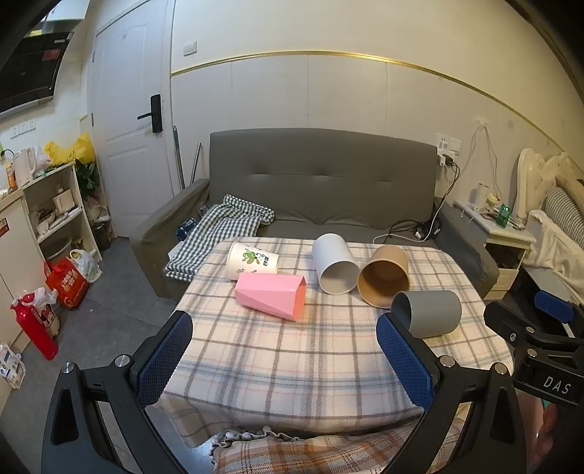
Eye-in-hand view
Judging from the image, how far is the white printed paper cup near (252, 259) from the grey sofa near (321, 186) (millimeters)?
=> I get 748mm.
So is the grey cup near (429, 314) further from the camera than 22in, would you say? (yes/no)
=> No
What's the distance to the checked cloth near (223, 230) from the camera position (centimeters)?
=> Depth: 88.0cm.
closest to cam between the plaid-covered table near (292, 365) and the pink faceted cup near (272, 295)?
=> The nearer one is the plaid-covered table.
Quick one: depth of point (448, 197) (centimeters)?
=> Somewhere near 102.1cm.
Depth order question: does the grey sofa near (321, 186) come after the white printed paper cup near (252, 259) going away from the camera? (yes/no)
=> Yes
